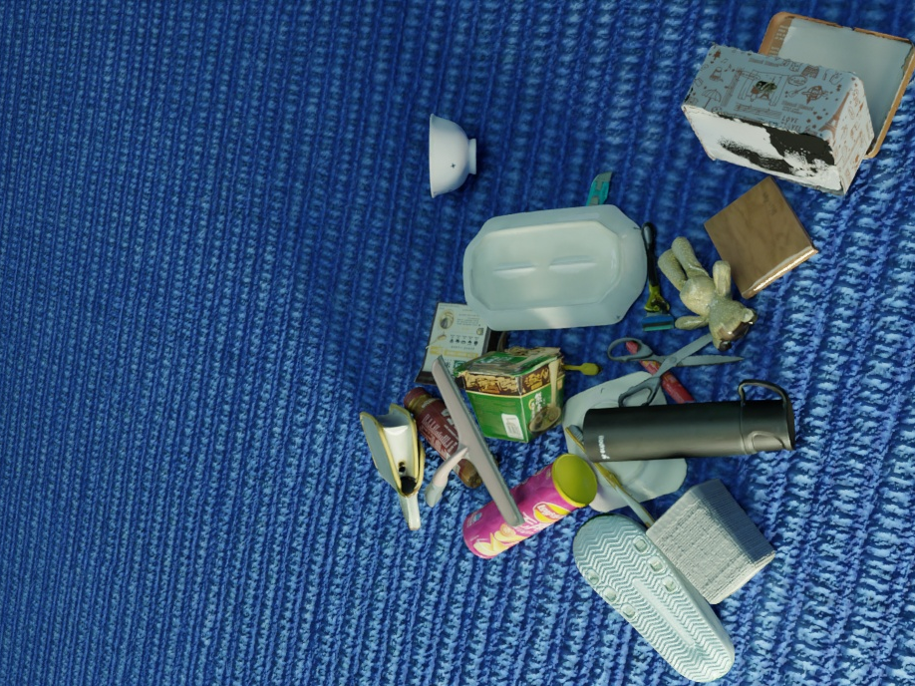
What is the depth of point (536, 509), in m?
1.182
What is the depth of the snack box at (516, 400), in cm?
121.6
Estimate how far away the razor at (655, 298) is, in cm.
116.1
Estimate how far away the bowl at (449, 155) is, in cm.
131.5
